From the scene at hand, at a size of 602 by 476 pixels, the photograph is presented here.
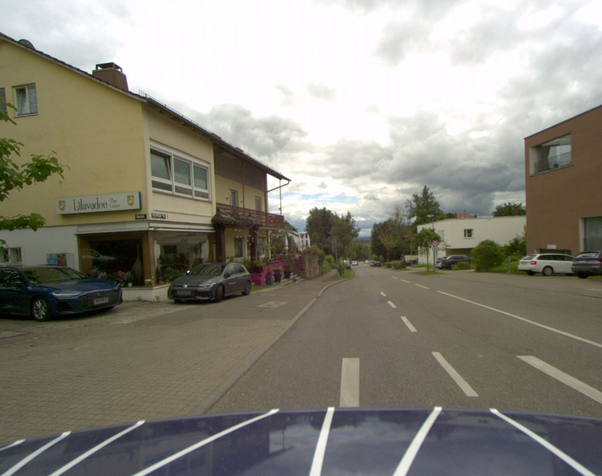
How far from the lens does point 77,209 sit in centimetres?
1236

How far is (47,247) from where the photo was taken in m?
13.0

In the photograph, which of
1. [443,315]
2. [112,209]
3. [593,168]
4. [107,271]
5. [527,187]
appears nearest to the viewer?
[443,315]

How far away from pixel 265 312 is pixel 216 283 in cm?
257

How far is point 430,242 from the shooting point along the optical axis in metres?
28.6

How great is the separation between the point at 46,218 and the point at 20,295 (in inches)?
199

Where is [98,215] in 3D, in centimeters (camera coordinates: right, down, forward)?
(-721, -77, 1230)

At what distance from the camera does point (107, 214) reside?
12.1 meters

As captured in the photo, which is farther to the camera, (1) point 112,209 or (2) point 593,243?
(2) point 593,243

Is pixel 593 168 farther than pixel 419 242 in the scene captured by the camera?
No

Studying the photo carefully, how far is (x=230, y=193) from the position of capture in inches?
811

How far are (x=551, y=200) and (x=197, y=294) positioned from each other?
87.5ft

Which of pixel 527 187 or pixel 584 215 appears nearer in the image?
pixel 584 215

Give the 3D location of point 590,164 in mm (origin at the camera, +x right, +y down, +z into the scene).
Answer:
(19820, -5052, 19947)

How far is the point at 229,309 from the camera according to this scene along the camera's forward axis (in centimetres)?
1080

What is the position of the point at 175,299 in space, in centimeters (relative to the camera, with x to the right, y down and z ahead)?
(-419, 211, 1116)

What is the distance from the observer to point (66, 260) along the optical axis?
12.5m

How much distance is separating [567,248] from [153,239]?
27.1 m

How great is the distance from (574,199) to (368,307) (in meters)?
21.4

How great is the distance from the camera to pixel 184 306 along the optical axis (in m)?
11.7

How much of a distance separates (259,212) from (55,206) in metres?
10.7

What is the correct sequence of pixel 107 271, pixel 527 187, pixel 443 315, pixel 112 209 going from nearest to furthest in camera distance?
pixel 443 315
pixel 112 209
pixel 107 271
pixel 527 187

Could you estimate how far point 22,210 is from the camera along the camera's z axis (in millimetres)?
13285
